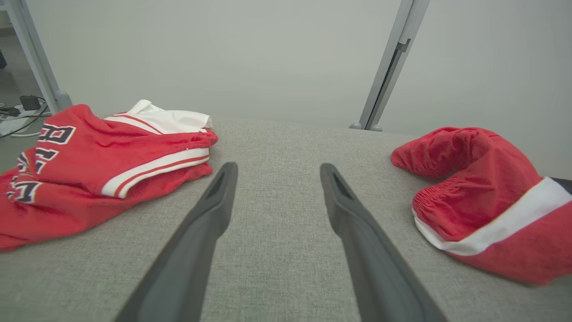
### The spot at 393,40 closer than 100 centimeters to the lens? Answer yes or no.
Yes

### distance the spot at 516,308 and the spot at 393,40
Measure in cm. A rough figure will do.
I'd say 59 centimeters.

### Okay, the spot at 102,57 versus the spot at 62,148: which one's closer to the camera?
The spot at 62,148, I think.

### depth from camera for the spot at 160,201
Measure in cm. A rough figure will do.
Maybe 21 centimeters.

### How far is the spot at 516,308 from where the picture was taken? Measure in cm. A rough figure will do.
Estimated at 16 centimeters.

